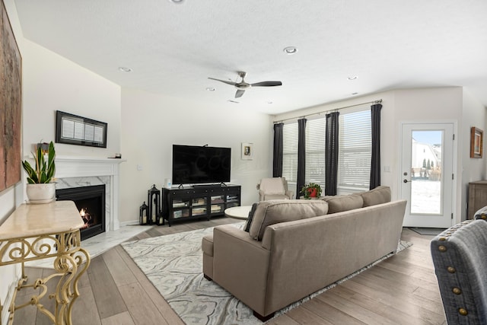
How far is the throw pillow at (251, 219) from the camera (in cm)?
223.3
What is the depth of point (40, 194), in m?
2.129
